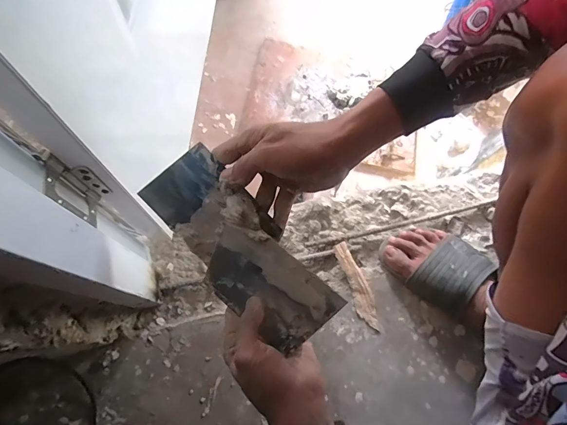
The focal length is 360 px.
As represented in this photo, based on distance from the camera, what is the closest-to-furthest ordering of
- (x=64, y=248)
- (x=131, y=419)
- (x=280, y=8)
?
(x=64, y=248) → (x=131, y=419) → (x=280, y=8)

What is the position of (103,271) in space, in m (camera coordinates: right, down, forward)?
(-0.189, 0.062, 0.375)

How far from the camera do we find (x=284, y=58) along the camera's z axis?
107.8cm

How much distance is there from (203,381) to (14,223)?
0.391m

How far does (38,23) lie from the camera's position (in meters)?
0.783

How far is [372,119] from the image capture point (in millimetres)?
302

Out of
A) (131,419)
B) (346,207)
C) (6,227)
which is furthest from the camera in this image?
(346,207)

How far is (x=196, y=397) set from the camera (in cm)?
53.2

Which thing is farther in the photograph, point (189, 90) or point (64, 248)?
point (189, 90)

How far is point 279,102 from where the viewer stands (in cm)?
103.1

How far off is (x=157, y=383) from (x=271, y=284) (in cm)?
31.0

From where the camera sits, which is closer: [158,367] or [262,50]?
[158,367]

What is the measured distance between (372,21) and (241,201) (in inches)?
48.74

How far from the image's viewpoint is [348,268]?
1.936 ft

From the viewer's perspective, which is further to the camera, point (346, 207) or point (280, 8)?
point (280, 8)

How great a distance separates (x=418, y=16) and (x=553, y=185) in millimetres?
1231

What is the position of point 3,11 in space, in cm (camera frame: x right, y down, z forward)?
(-58.4, -41.7, 74.2)

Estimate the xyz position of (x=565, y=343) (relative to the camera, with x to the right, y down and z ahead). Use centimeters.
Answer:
(21.8, 10.2, 27.6)

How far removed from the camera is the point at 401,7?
1.297 m

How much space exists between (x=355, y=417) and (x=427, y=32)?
1.188 metres

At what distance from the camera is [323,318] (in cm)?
34.3

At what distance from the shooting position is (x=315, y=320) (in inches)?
13.57

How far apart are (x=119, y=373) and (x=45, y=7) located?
779 millimetres
